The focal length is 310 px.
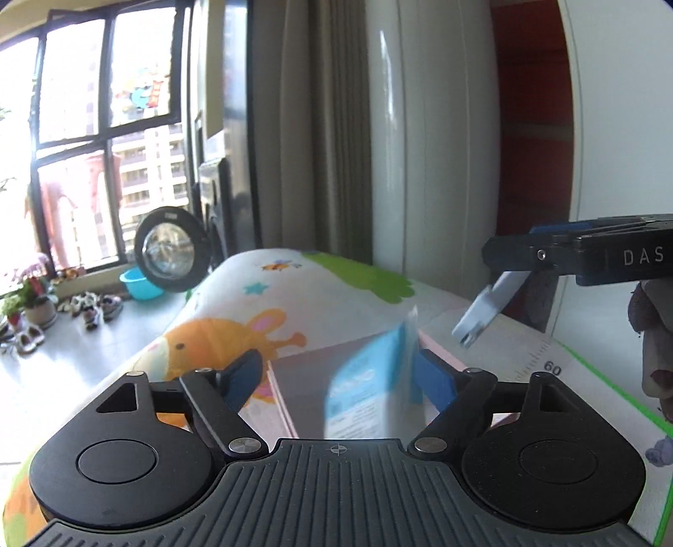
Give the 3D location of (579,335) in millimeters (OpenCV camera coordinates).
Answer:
(519, 125, 508)

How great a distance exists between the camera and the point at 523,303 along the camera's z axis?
856 millimetres

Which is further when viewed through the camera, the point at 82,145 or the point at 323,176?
the point at 82,145

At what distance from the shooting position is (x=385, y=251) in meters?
0.767

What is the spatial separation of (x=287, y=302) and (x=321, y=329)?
0.083 metres

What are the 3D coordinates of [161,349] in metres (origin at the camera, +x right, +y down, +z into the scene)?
(-0.264, 0.109, 0.414)

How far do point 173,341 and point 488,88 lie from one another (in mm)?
835

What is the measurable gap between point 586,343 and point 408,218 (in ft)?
1.627

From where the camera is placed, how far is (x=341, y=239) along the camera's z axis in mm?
795

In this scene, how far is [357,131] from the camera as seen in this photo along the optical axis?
701 millimetres

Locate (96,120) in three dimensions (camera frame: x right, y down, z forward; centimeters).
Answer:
(-178.8, -117.3, 160.0)

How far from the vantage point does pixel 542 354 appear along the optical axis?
15.99 inches

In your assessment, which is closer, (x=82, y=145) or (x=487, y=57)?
(x=487, y=57)

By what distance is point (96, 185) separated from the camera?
1.805 meters

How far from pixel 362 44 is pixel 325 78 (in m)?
0.147

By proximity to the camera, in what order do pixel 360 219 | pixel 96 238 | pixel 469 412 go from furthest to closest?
1. pixel 96 238
2. pixel 360 219
3. pixel 469 412

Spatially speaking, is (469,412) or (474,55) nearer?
(469,412)

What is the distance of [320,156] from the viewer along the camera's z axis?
0.714 m

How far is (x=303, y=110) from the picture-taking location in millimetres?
661

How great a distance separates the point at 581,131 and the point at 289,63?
64.9cm

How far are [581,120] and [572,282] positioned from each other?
34.0 cm

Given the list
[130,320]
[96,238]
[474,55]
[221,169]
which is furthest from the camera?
[96,238]

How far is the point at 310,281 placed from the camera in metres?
0.576
